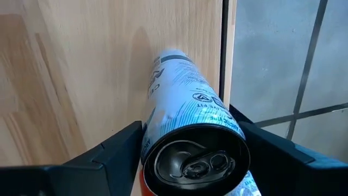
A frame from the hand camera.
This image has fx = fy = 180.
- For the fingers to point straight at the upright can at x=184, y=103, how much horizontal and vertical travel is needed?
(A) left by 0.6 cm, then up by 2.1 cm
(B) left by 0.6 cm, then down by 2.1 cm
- A
